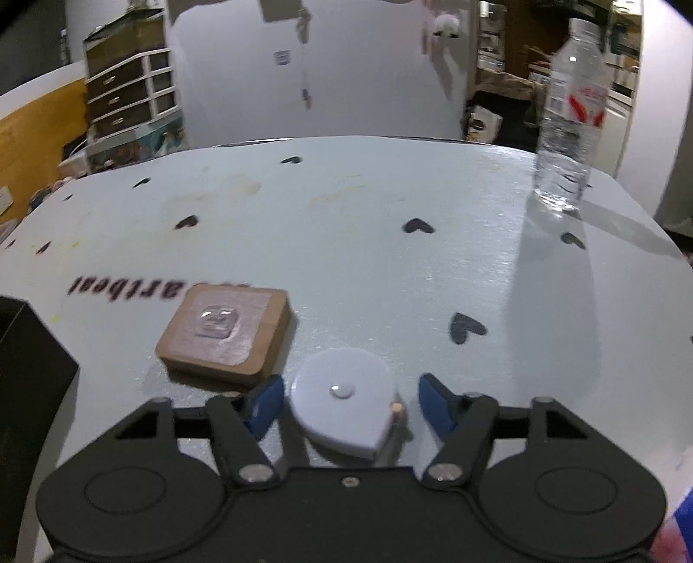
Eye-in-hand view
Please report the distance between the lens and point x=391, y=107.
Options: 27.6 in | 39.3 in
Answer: 39.3 in
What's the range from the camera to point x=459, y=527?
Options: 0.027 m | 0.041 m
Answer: 0.041 m
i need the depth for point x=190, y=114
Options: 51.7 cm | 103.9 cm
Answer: 103.9 cm
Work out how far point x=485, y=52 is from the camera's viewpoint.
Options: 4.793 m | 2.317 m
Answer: 2.317 m
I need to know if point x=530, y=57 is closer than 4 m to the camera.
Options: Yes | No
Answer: Yes
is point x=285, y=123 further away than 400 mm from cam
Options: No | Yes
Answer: Yes
